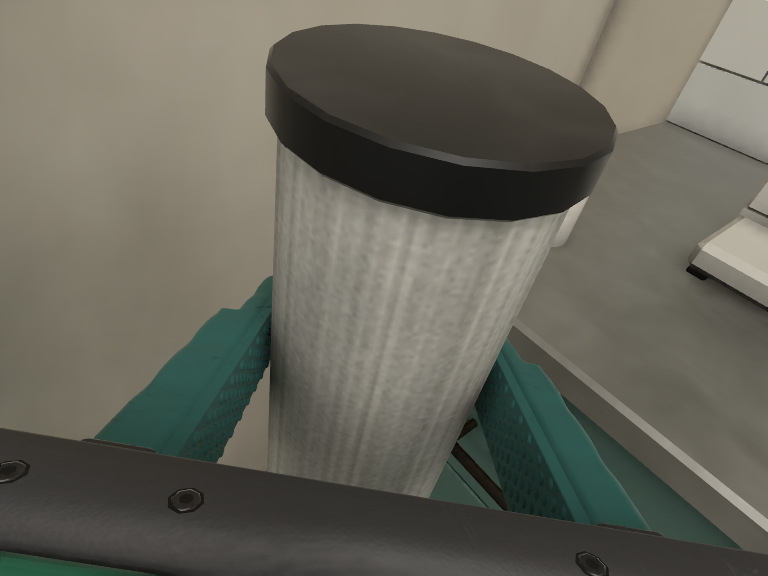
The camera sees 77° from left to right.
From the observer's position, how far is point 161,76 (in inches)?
17.89

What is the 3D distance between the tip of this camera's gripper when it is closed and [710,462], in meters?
0.237

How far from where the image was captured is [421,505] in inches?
2.93

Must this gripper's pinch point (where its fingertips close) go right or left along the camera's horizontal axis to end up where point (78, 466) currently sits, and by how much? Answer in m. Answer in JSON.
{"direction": "left", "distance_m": 0.041}

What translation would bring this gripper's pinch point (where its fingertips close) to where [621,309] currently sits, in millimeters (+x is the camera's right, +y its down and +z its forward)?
(199, 4, 189)

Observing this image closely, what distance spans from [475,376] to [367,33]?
99 mm

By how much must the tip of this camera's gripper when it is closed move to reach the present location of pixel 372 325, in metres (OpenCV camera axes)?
(0.000, -0.005, -0.097)

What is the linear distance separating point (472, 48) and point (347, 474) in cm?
13.5

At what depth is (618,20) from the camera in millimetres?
857

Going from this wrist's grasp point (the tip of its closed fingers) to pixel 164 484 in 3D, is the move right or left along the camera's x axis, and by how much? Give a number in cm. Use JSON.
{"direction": "left", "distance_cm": 2.9}

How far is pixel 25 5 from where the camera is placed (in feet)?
1.196

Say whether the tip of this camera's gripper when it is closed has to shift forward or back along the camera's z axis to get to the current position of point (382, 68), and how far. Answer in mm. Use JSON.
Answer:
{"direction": "back", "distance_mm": 98}

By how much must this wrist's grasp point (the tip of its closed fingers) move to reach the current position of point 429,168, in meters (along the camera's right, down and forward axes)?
(0.010, -0.034, -0.127)

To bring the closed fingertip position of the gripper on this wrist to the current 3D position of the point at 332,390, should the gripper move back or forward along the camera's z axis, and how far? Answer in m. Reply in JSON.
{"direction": "back", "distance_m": 0.078}

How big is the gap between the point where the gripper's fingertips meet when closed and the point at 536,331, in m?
0.190

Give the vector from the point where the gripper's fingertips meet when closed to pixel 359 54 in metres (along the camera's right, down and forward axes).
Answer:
(-0.004, -0.070, -0.093)

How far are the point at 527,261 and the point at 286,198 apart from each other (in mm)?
56

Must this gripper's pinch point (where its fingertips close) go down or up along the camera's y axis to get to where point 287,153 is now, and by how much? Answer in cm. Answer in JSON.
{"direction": "up", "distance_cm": 4.3}

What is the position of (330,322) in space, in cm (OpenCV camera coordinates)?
(-1.3, 0.8, 11.6)

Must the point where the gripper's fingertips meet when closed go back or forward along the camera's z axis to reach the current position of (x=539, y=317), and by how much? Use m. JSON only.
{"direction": "forward", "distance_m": 0.163}
